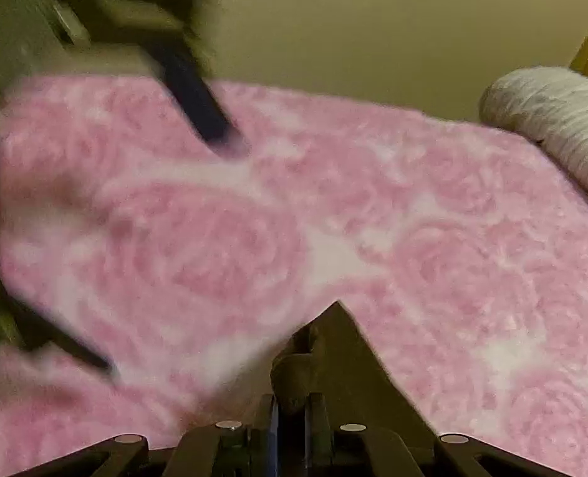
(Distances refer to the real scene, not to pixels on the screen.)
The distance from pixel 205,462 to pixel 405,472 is 1.4 inches.
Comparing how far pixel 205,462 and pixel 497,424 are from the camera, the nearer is pixel 205,462.
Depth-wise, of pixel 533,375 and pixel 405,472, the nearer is pixel 405,472.
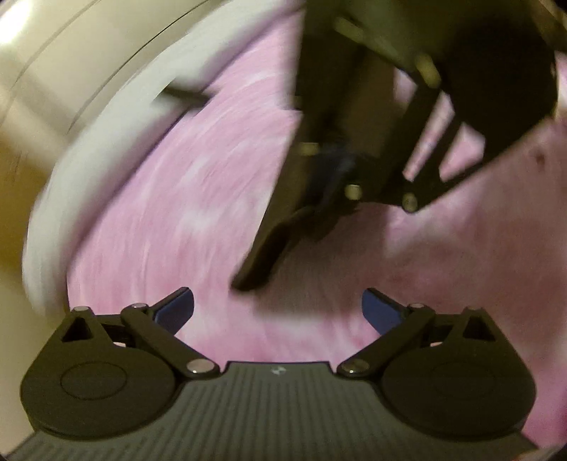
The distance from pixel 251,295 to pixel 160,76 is 30.6 inches.
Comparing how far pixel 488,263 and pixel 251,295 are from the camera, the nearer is pixel 488,263.
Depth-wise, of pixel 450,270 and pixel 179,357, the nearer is pixel 179,357.
